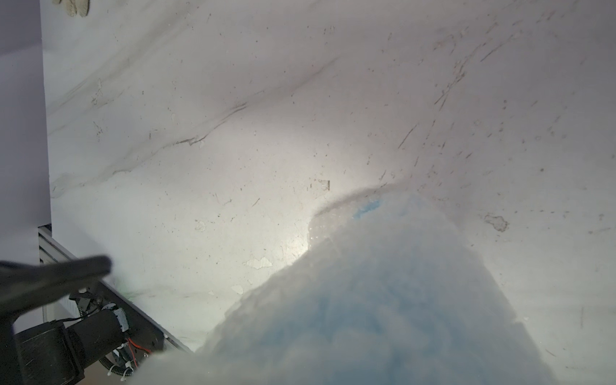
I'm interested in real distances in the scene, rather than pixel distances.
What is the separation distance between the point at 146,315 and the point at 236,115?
336mm

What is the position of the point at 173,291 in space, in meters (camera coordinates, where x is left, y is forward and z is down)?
(0.190, 0.340, 0.130)

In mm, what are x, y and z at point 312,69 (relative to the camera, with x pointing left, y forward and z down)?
(-4, 215, -101)

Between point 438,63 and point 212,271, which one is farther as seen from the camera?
point 212,271

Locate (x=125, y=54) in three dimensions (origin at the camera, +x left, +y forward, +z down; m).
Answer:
(0.243, 0.318, -0.172)

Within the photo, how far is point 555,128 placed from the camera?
0.156 meters

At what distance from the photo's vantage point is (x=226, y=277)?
293 mm

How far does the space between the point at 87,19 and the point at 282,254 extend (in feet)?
1.394

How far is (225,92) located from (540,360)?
336mm

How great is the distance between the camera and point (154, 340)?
371mm

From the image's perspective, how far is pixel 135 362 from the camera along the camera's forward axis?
0.401 m

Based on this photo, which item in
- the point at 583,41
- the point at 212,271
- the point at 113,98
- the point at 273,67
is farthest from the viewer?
the point at 113,98

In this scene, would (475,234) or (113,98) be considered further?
(113,98)

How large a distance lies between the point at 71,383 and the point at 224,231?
292 mm

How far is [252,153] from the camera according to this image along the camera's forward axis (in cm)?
25.4

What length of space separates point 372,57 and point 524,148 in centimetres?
12.0

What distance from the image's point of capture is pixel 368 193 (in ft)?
0.686

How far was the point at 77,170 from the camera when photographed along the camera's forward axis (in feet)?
1.351

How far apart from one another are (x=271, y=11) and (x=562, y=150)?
0.797 ft

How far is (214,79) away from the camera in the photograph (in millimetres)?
262

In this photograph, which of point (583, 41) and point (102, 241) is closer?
point (583, 41)

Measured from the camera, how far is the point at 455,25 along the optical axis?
0.170 metres

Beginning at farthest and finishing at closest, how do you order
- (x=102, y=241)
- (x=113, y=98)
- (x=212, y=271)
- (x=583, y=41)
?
(x=102, y=241)
(x=113, y=98)
(x=212, y=271)
(x=583, y=41)
